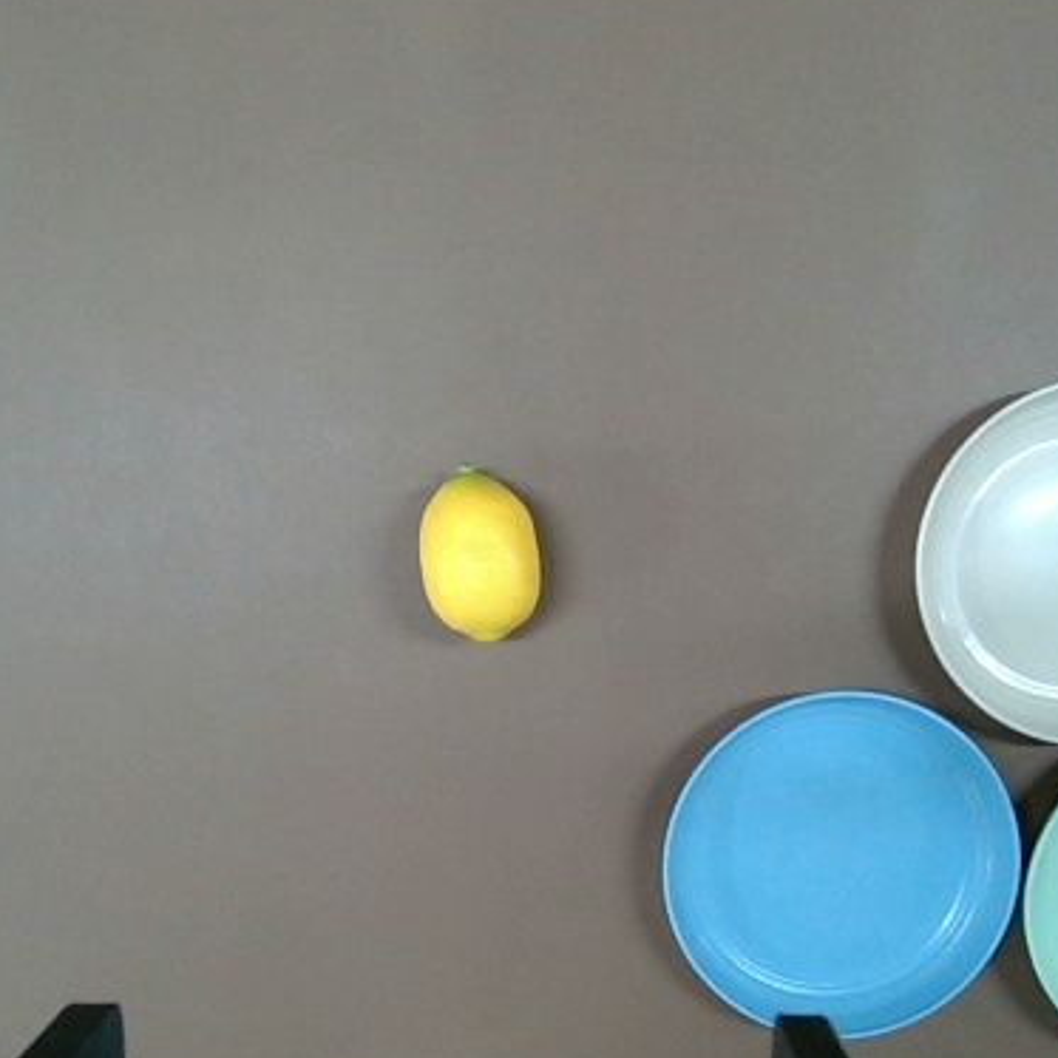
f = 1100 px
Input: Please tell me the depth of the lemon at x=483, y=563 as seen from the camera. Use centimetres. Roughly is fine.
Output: 56 centimetres
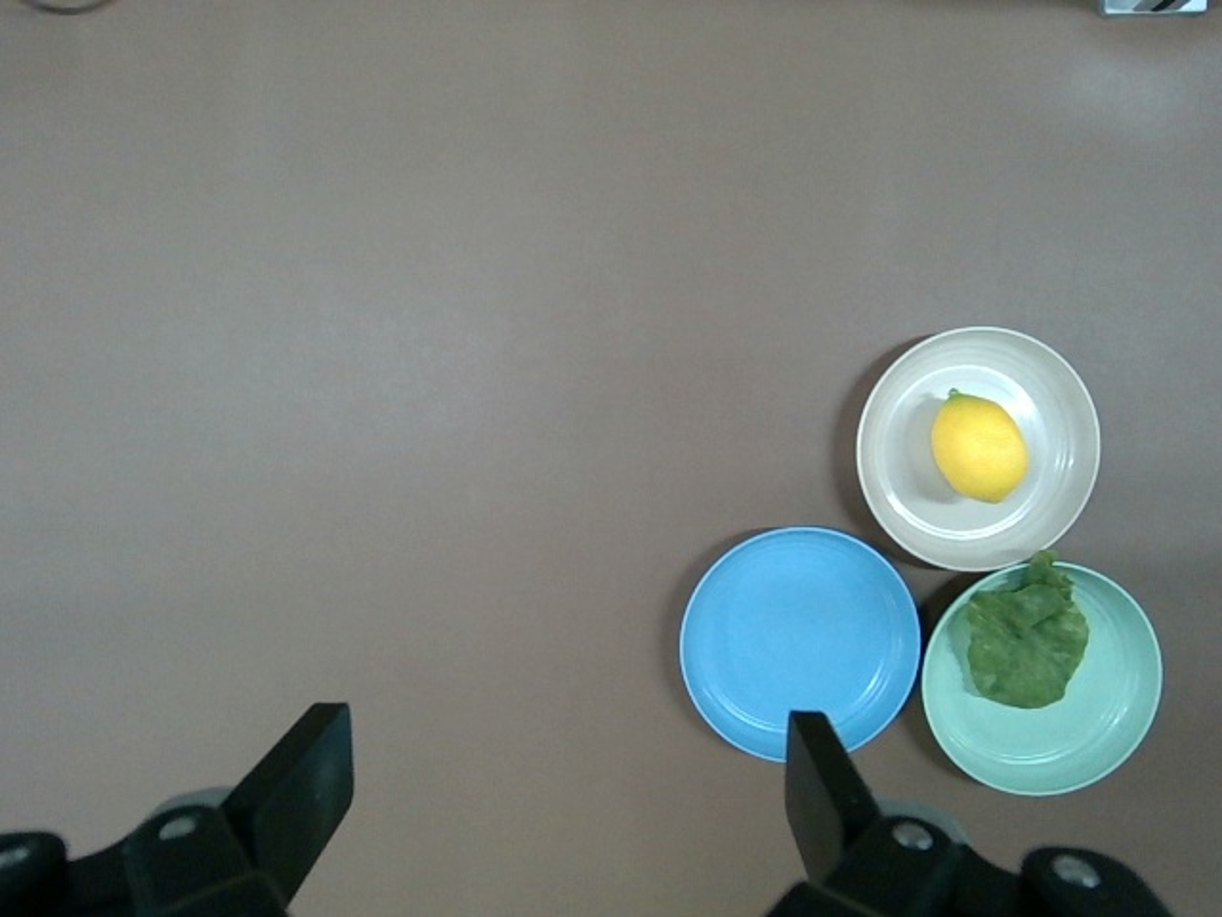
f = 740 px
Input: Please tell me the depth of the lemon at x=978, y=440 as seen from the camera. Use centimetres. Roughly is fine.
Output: 55 centimetres
